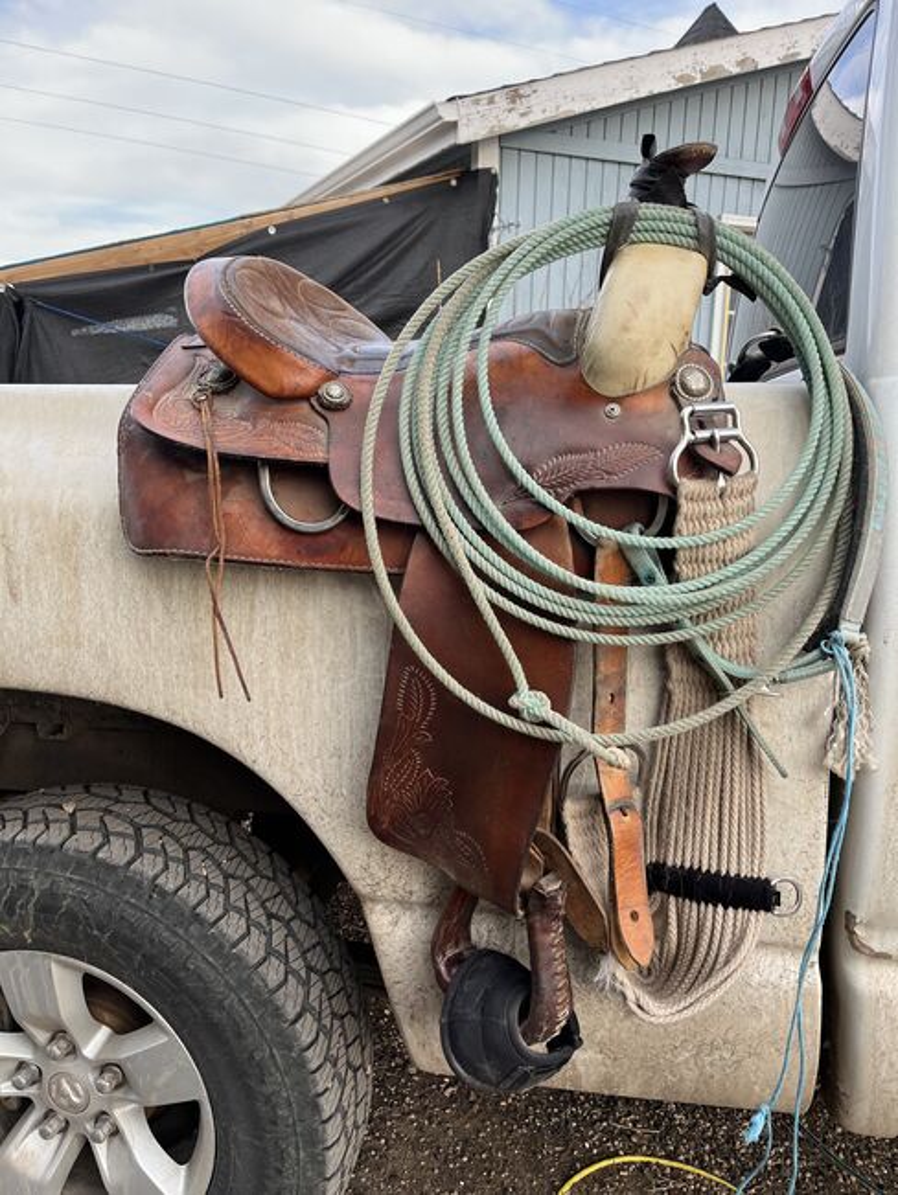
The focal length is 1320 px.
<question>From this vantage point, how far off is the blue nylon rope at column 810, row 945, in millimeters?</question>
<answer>1486 mm from the camera.</answer>
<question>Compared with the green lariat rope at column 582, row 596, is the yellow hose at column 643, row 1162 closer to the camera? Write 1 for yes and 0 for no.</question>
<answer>0</answer>
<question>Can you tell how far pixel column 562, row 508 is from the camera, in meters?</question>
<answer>Roughly 1.409 m.</answer>
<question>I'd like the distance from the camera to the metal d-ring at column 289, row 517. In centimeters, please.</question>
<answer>The metal d-ring at column 289, row 517 sits about 149.1 cm away.</answer>
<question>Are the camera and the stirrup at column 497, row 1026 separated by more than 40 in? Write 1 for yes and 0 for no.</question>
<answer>1</answer>
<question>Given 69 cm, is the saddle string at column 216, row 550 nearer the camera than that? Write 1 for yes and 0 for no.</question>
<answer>0</answer>
